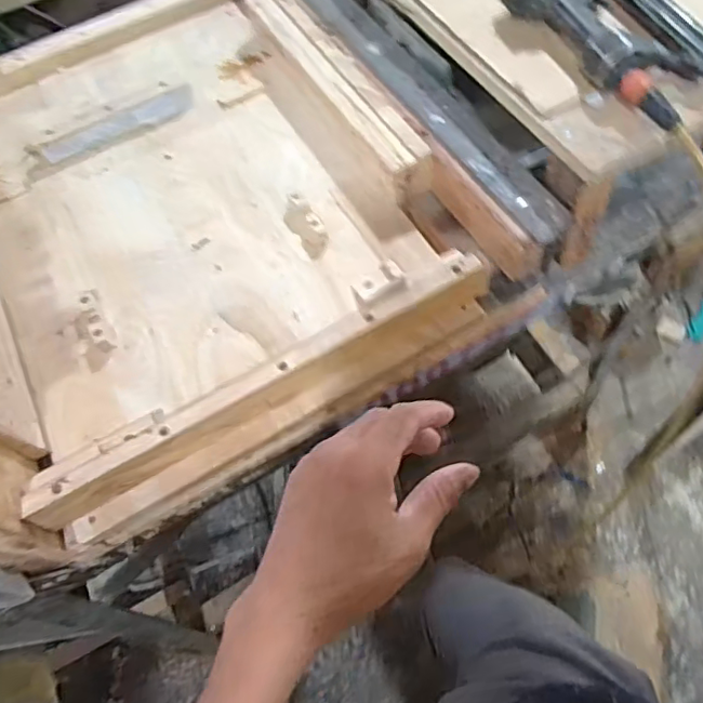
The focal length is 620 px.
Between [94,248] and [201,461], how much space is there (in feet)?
1.152

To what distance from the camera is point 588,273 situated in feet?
2.624

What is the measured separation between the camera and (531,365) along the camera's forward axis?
1499mm

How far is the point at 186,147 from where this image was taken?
890 mm

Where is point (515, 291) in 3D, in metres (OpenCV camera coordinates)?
(0.200, -0.074, 0.747)

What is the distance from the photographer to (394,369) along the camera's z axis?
71.0cm

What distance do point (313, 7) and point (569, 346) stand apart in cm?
106.4

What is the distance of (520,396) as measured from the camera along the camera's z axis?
157.3cm

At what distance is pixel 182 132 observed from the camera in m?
0.902

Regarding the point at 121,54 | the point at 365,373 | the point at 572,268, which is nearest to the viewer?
the point at 365,373

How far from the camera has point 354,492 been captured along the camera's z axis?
345 millimetres

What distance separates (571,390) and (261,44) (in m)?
0.927

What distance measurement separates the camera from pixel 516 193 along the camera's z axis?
0.694m

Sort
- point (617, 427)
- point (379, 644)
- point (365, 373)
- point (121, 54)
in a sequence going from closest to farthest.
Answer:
point (365, 373)
point (121, 54)
point (379, 644)
point (617, 427)

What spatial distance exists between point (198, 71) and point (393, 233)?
437 millimetres

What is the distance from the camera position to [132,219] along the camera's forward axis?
0.840m

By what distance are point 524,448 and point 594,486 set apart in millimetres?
182

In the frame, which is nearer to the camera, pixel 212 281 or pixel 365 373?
pixel 365 373

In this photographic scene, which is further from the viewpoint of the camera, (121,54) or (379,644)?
(379,644)

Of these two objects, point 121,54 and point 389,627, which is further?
point 389,627

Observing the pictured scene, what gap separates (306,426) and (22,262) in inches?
17.48

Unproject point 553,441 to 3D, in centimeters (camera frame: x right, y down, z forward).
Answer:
(49.9, 22.0, 153.2)

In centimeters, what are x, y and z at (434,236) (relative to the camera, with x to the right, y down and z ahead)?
(11.0, -15.3, 80.7)
